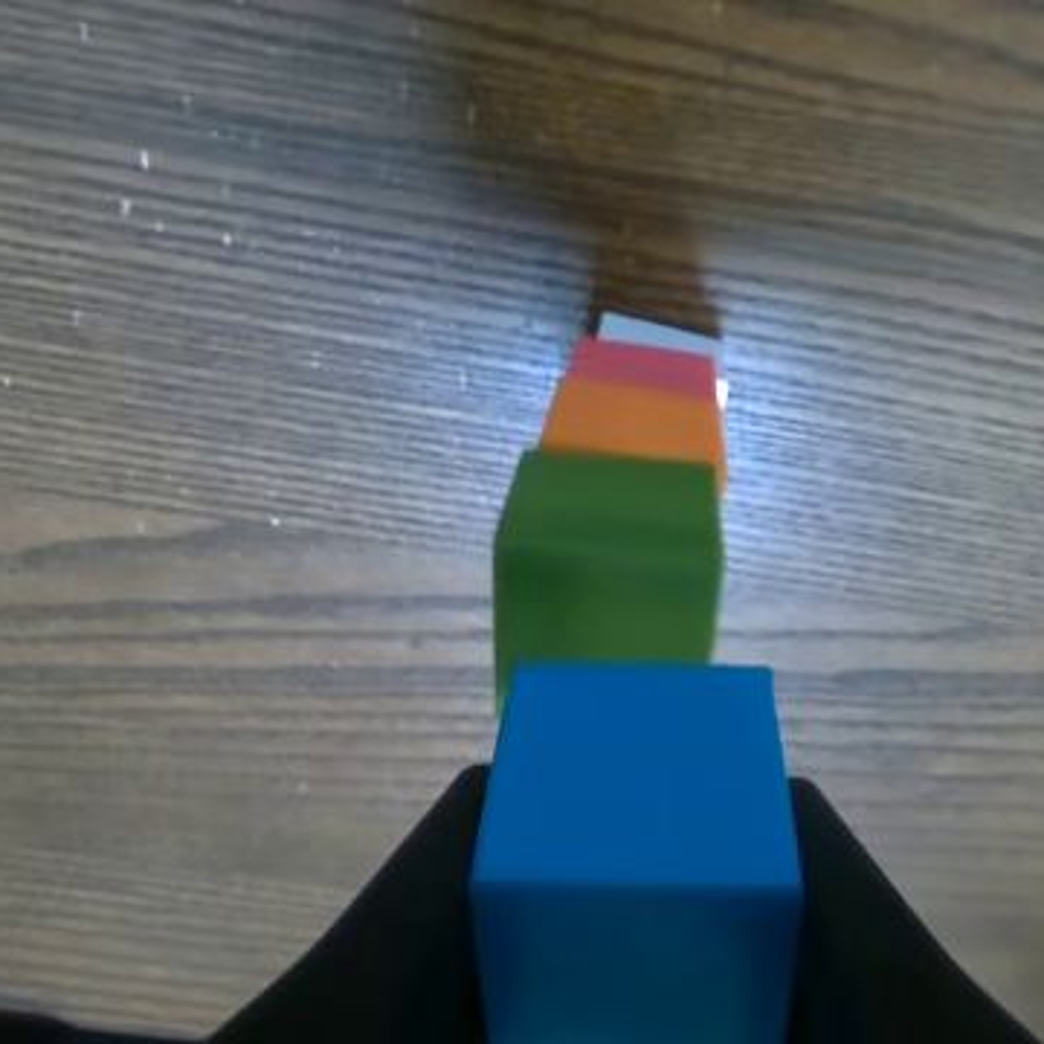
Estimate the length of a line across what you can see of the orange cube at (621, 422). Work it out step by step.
Physical size ≈ 2.6 cm
Edge pixels: (552, 407), (724, 445)
Size in the image = sqrt((724 - 552)^2 + (445 - 407)^2) = 176 px
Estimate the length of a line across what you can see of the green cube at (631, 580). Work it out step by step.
Physical size ≈ 2.6 cm
Edge pixels: (494, 580), (720, 580)
Size in the image = 720 - 494 = 226 px
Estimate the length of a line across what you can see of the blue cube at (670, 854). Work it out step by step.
Physical size ≈ 2.5 cm
Edge pixels: (477, 854), (796, 854)
Size in the image = 796 - 477 = 319 px
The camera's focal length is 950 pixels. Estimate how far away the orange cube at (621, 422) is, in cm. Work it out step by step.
Distance = focal length * physical size / size in the image = 950 * 2.6 / 176 = 14.0 cm
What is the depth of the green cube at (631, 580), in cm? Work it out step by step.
Distance = focal length * physical size / size in the image = 950 * 2.6 / 226 = 10.9 cm
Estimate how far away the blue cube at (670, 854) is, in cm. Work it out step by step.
Distance = focal length * physical size / size in the image = 950 * 2.5 / 319 = 7.4 cm
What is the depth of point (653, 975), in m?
0.075
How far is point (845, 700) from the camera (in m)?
0.241
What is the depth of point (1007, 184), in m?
0.183
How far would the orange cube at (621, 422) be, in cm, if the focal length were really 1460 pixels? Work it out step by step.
Distance = focal length * physical size / size in the image = 1460 * 2.6 / 176 = 21.6 cm
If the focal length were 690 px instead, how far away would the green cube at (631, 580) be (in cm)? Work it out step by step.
Distance = focal length * physical size / size in the image = 690 * 2.6 / 226 = 7.9 cm
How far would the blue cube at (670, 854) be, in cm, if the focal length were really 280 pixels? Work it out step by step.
Distance = focal length * physical size / size in the image = 280 * 2.5 / 319 = 2.2 cm
